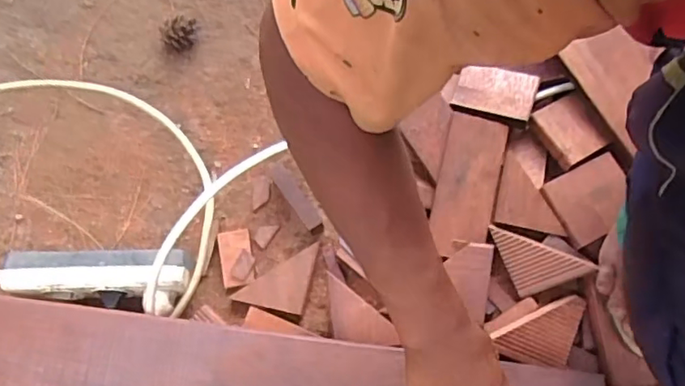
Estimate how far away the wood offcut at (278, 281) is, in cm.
63.3
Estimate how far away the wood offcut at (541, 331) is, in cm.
60.2
